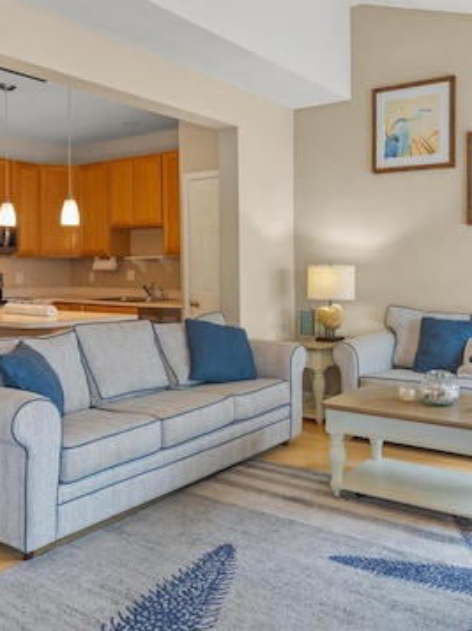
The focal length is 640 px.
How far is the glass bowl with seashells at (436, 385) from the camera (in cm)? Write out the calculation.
Endpoints: (417, 387), (459, 387)
Real size ≈ 21.4 cm
Size in pixels = 459 - 417 = 42 px
Depth = focal length * real size / size in pixels = 640 * 21.4 / 42 = 326.1 cm
